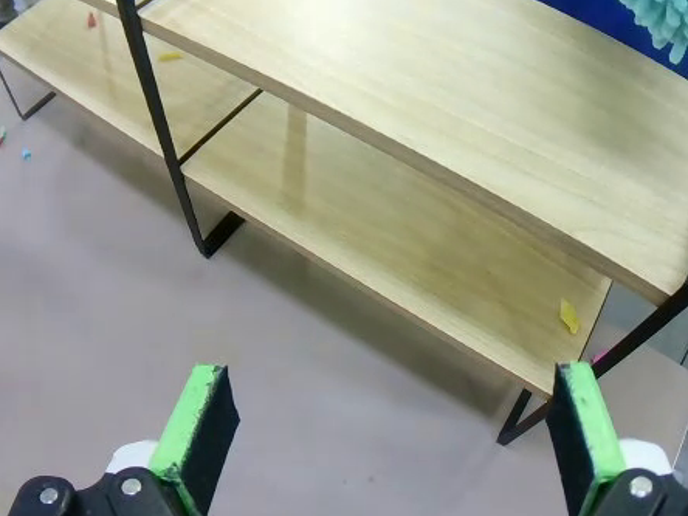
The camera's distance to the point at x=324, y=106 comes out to 32.6 centimeters.
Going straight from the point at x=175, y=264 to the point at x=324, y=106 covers 38.6 centimeters.
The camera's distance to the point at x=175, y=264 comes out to 64.8 centimeters.
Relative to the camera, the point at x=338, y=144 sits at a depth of 53.9 centimeters.
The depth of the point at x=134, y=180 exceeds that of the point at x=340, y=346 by 10.0 centimeters.
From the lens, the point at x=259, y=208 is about 49.9 centimeters away.
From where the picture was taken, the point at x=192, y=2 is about 37.0 centimeters away.
